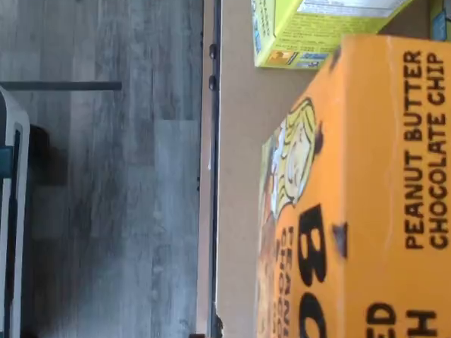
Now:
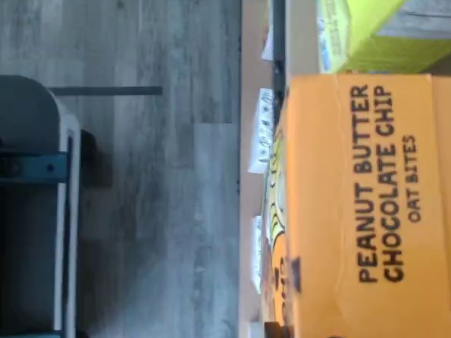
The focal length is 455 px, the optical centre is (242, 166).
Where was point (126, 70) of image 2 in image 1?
[84, 65]
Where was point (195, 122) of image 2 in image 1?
[155, 118]
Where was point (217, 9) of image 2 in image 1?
[179, 4]
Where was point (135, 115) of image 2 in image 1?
[92, 110]
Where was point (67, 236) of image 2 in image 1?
[12, 233]
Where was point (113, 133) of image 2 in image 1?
[69, 128]
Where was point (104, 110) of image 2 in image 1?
[59, 104]
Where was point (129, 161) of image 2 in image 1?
[85, 157]
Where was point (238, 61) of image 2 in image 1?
[200, 57]
